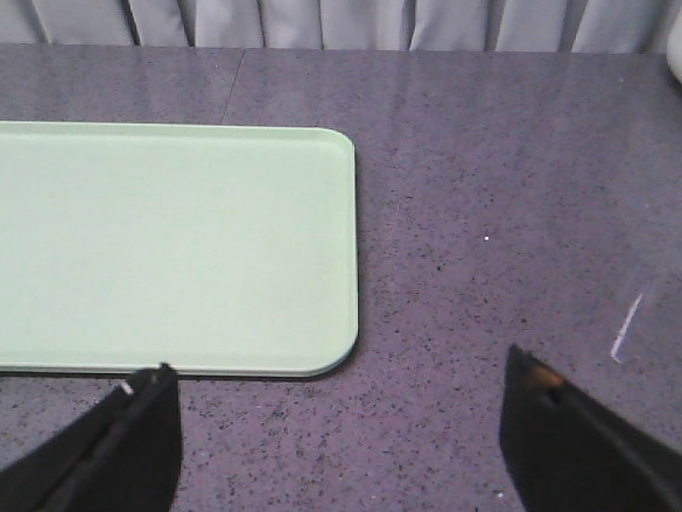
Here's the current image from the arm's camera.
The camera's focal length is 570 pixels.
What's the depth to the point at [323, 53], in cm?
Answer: about 67.1 cm
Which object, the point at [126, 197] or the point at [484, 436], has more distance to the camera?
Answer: the point at [126, 197]
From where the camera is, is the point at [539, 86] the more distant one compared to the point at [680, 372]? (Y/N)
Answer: Y
